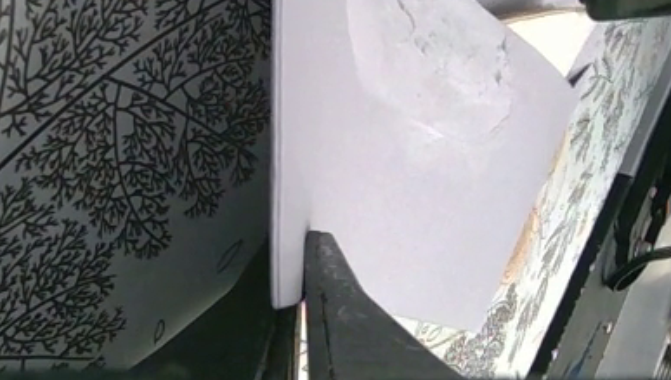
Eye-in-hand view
Would you say pixel (x=104, y=54) lies more than 20 cm from where the camera is?
Options: No | Yes
=> No
What's the depth of pixel (x=44, y=163) in this frame?
Options: 9.9 cm | 18.3 cm
=> 9.9 cm
Tell me the distance between the camera and pixel (x=82, y=337).
Options: 22.9 cm | 11.4 cm | 45.9 cm
=> 11.4 cm
Can you measure pixel (x=82, y=337) to pixel (x=44, y=163)?
Options: 3.0 cm | 5.3 cm
=> 3.0 cm
Who is nearer to the camera, pixel (x=548, y=87) or pixel (x=217, y=92)?
Options: pixel (x=217, y=92) | pixel (x=548, y=87)
=> pixel (x=217, y=92)
the depth at pixel (x=538, y=101)?
Options: 14.2 cm | 49.6 cm | 26.5 cm
=> 26.5 cm
Could you check if pixel (x=117, y=2) is closer to the camera than 5 cm?
Options: Yes | No
=> No
how far apart pixel (x=217, y=92) and pixel (x=548, y=87)
Options: 34.0 cm | 127.4 cm | 17.6 cm | 65.8 cm
=> 17.6 cm
